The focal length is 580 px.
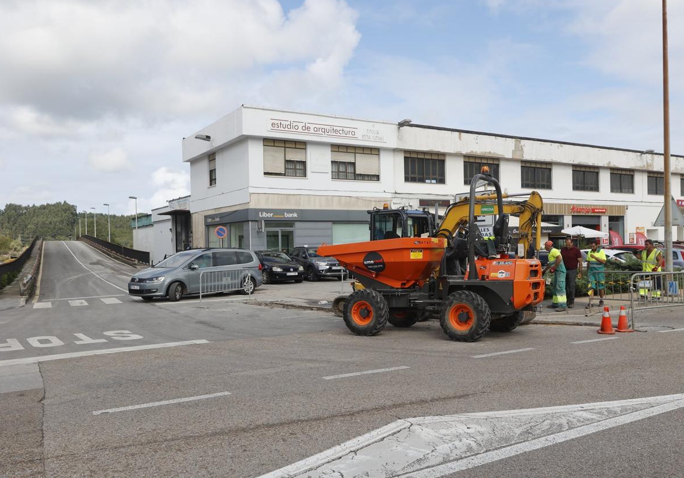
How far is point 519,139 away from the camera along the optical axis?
41.9 metres

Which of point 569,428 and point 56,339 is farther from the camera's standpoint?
point 56,339

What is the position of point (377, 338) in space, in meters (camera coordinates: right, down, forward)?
(0.67, 1.88, 10.84)

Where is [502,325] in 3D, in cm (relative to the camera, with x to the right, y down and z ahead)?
(319, 173, 1148)

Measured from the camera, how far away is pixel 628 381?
6.83 metres

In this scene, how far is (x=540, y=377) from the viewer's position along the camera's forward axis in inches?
280

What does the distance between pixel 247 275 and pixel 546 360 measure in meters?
14.6

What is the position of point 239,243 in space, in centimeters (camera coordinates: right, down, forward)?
(-617, 28, 3477)

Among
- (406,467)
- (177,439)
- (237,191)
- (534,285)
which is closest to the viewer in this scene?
(406,467)

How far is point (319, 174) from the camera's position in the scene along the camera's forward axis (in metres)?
35.0

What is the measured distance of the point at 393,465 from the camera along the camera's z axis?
4283 millimetres

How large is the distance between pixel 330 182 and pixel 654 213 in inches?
1240

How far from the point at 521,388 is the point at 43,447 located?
4.90 meters

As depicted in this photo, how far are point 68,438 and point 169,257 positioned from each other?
16566 millimetres

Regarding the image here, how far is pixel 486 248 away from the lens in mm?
10826

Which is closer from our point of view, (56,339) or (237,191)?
(56,339)

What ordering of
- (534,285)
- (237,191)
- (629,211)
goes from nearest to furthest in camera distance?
(534,285) < (237,191) < (629,211)

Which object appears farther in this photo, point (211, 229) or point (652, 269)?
point (211, 229)

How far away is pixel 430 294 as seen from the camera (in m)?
11.2

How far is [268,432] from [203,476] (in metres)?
1.04

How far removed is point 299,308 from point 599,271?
8.27 m

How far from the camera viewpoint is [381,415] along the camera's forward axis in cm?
560

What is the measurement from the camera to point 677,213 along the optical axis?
641 inches
